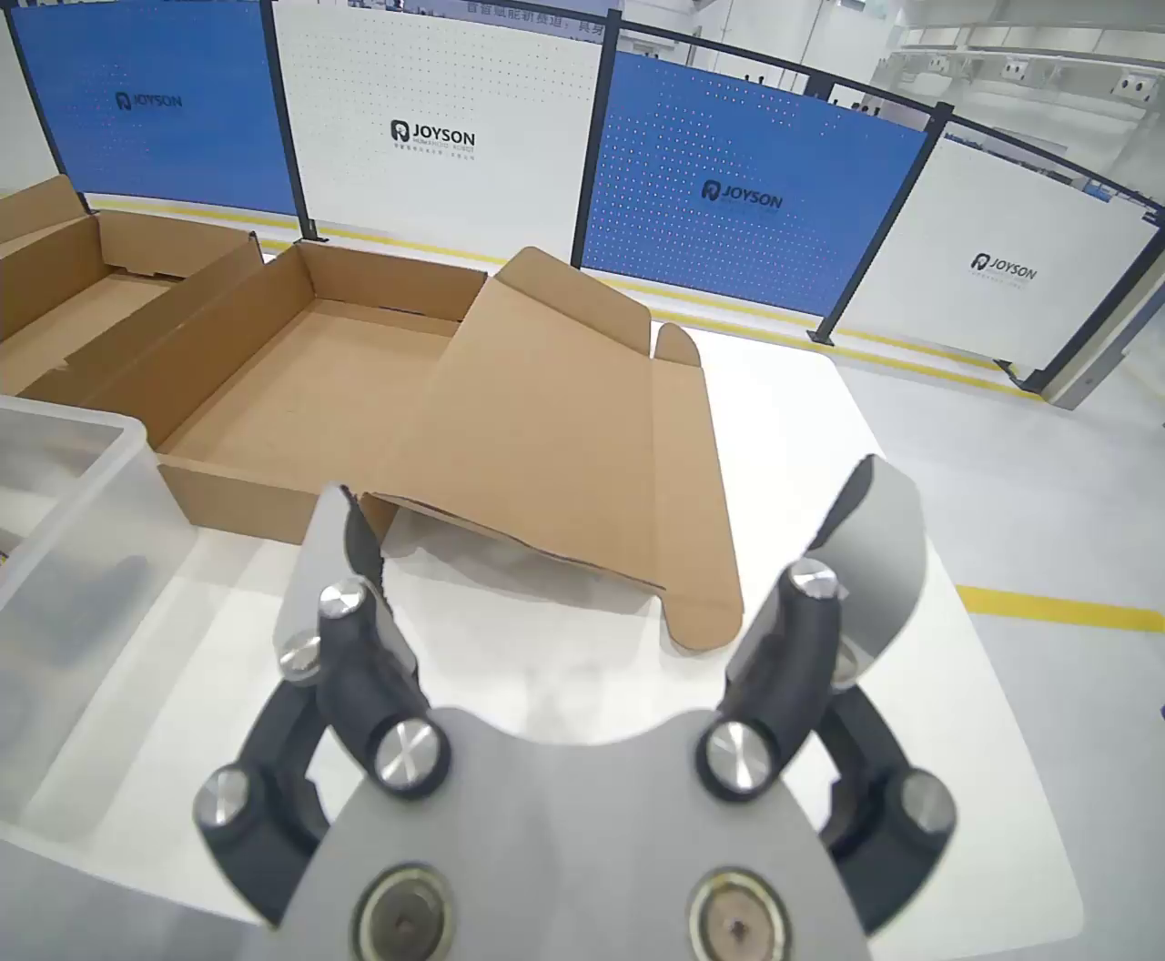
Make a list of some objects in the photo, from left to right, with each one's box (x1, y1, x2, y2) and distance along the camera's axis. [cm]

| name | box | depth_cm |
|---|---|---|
| open cardboard box | [83, 241, 743, 650] | 36.5 |
| white partition panel | [274, 3, 601, 258] | 198.1 |
| blue partition panel | [583, 53, 924, 315] | 203.0 |
| white partition panel | [840, 139, 1155, 368] | 206.2 |

